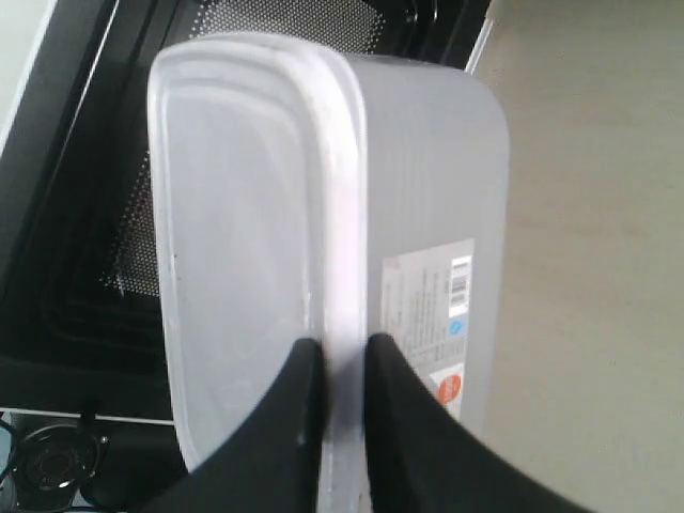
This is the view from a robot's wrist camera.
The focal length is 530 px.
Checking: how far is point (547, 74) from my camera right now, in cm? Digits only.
32.5

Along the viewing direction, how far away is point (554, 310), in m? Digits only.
0.273

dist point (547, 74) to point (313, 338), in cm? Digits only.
27.7

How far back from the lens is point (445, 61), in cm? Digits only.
35.9

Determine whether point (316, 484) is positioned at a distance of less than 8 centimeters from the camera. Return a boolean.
false

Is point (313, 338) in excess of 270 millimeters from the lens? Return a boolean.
false

